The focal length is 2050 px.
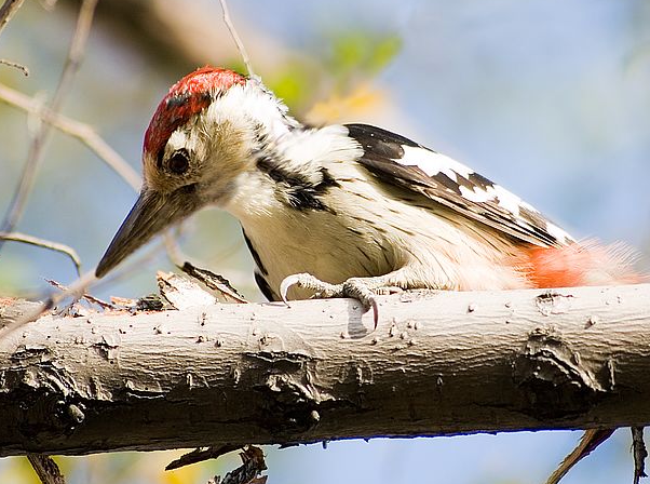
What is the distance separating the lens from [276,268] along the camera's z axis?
6007 mm

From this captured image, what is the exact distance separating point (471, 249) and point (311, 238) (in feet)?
1.64

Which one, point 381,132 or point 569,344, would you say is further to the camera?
point 381,132

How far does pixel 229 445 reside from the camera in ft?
14.6

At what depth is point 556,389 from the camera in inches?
153

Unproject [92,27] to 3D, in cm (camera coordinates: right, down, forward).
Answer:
(-136, -126, 1202)

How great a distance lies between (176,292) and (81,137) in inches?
69.5

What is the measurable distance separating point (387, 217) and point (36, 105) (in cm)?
106

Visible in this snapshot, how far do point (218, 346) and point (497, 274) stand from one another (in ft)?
6.59

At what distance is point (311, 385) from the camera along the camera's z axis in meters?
3.99

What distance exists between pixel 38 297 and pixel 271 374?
2.00 ft

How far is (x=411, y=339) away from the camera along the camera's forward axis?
4033 millimetres

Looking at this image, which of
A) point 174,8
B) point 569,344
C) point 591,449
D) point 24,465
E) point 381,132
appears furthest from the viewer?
point 174,8

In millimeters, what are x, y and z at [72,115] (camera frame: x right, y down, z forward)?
(-1628, -819, 13267)

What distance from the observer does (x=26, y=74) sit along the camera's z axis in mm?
4268

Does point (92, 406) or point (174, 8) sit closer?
point (92, 406)

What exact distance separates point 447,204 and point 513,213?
31cm

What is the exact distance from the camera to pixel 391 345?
402 cm

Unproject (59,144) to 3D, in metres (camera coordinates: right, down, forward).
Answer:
(-1.65, -0.61, 12.76)

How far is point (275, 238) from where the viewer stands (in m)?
5.87

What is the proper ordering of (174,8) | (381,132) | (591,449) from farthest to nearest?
(174,8)
(381,132)
(591,449)

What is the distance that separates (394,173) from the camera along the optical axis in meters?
5.90

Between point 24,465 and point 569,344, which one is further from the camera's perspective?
point 24,465
